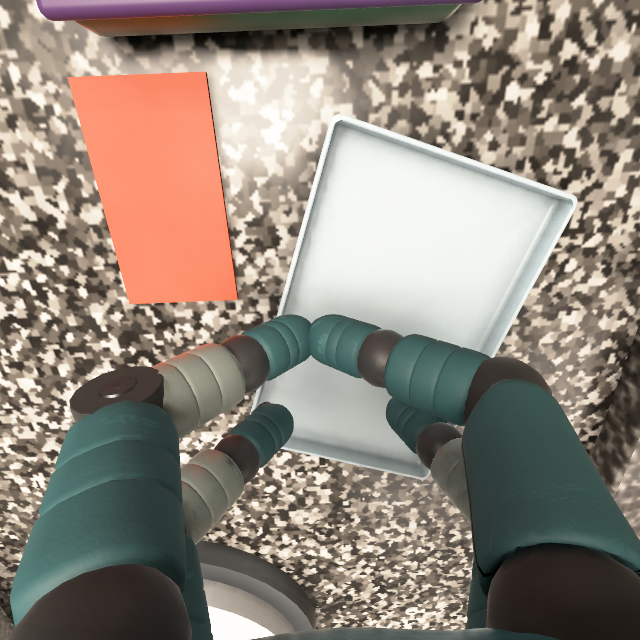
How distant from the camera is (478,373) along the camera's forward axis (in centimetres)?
7.6

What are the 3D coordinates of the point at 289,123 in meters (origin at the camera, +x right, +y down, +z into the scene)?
(-0.012, -0.076, 0.137)

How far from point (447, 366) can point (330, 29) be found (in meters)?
0.12

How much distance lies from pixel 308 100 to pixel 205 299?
93 mm

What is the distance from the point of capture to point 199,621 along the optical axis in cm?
7.1

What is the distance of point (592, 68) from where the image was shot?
0.431ft

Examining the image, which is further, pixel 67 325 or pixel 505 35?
pixel 67 325

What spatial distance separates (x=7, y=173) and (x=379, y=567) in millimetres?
307

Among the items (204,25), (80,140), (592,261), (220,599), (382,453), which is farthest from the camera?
(220,599)

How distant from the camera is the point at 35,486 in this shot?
0.701ft

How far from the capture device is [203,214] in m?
0.15

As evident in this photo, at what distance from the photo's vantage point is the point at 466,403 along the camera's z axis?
76 millimetres

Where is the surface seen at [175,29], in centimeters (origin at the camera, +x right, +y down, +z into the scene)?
(-4.8, -9.7, 11.9)

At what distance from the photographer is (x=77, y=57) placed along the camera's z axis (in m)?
0.13

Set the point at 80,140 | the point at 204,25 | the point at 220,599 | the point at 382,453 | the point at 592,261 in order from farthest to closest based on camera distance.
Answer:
the point at 220,599, the point at 382,453, the point at 592,261, the point at 80,140, the point at 204,25

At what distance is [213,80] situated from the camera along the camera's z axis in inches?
5.17

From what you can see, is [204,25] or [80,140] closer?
[204,25]

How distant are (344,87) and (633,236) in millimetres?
141

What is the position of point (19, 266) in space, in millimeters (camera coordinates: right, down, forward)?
(-135, -24, 159)

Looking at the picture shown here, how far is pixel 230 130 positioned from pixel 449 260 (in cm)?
10.4

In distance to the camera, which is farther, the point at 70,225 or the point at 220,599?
the point at 220,599

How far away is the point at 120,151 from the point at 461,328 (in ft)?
0.53

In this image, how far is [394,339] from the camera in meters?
0.09
